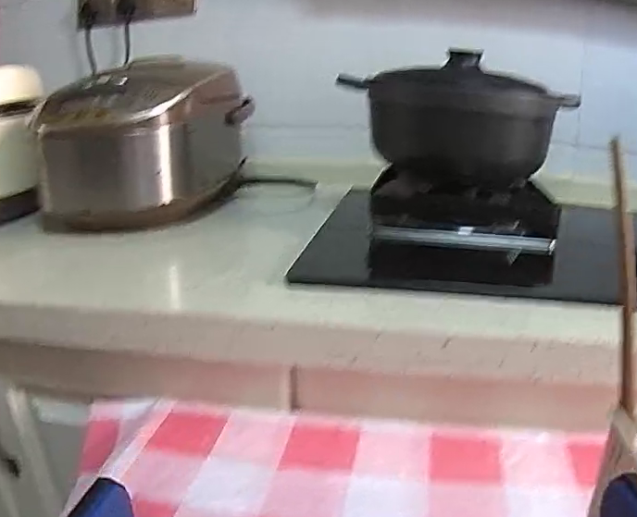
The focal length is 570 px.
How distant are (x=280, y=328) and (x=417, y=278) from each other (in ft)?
0.47

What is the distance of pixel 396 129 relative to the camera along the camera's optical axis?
24.85 inches

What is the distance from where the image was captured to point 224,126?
2.576 ft

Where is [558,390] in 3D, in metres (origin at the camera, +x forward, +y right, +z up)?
(0.421, 0.192, -0.104)

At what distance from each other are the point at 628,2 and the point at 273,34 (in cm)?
62.6

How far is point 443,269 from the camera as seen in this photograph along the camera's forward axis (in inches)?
21.17

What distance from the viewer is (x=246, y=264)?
22.28 inches

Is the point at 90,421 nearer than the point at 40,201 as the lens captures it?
Yes

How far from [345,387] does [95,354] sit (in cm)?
23.2

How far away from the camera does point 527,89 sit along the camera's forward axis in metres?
0.59

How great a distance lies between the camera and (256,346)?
0.45 metres

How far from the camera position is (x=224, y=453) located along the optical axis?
0.42m

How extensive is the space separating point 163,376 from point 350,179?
583 millimetres

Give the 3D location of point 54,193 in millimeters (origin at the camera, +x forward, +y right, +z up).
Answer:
(684, -342, 90)

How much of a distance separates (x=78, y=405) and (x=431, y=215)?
0.43m

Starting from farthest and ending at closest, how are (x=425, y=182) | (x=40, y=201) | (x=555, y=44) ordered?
(x=555, y=44) → (x=40, y=201) → (x=425, y=182)

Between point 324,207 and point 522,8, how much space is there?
0.49 meters

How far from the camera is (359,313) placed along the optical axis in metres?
0.45

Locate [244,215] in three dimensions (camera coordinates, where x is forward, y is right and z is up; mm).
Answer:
(768, -99, 59)

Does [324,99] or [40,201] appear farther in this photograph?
[324,99]

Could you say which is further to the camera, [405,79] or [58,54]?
[58,54]

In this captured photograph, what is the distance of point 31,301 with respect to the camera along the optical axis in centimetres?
48.5

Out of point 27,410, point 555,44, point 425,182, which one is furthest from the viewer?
point 555,44
